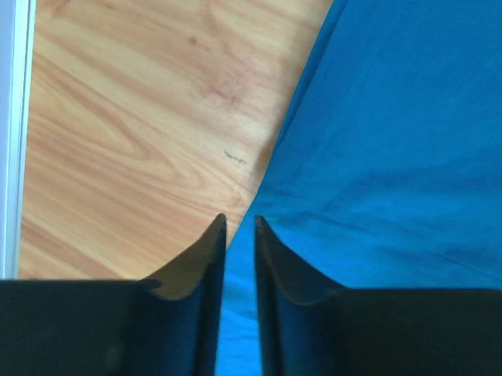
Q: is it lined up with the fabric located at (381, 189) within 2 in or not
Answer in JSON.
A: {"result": false}
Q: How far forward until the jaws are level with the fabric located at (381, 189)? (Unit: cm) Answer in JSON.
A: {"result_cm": 1.8}
